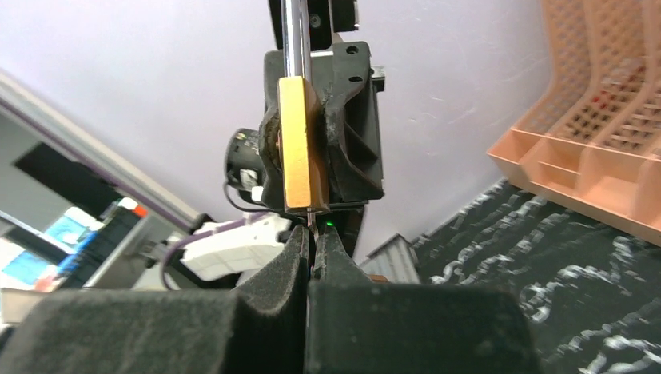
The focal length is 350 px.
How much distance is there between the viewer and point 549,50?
24.83 inches

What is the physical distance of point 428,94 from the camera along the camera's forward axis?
25.84 inches

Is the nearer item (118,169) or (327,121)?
(327,121)

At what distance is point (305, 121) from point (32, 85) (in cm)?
73.9

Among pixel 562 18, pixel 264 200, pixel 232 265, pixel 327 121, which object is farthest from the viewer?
pixel 562 18

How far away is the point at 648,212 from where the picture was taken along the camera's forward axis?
1.428ft

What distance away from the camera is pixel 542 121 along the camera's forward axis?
2.083ft

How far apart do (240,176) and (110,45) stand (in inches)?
18.78

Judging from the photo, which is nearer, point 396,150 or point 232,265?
point 232,265

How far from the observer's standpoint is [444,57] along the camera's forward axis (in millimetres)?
626

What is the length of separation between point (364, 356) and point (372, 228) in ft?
2.559

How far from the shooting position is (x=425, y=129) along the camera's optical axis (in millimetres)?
690

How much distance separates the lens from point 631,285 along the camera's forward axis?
418mm

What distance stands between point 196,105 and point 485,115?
55.8 centimetres

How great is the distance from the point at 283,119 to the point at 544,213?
591mm

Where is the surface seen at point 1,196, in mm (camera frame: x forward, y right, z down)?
(2525, -2400, 73)

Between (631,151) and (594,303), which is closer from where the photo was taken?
(594,303)

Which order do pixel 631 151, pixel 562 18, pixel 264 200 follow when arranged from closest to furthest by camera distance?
pixel 264 200, pixel 631 151, pixel 562 18

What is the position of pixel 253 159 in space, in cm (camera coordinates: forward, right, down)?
(29.4, -6.5, -2.3)

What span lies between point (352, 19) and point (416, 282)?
1.813ft

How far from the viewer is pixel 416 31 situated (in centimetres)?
60.3

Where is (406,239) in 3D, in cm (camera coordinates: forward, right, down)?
(81.4, 17.9, 12.3)

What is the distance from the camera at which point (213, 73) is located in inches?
24.49
